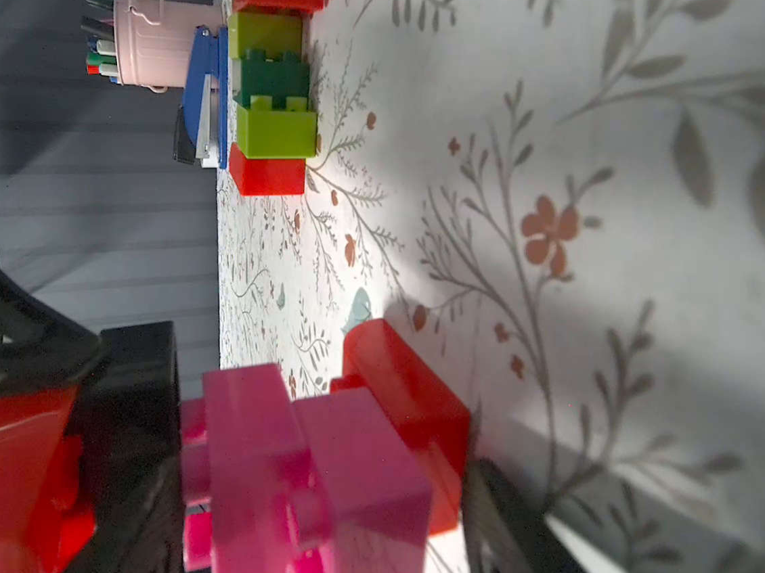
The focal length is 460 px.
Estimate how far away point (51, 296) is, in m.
0.695
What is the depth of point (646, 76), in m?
0.063
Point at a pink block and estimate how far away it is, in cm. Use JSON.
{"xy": [357, 522], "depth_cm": 7.9}
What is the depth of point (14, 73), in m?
0.609
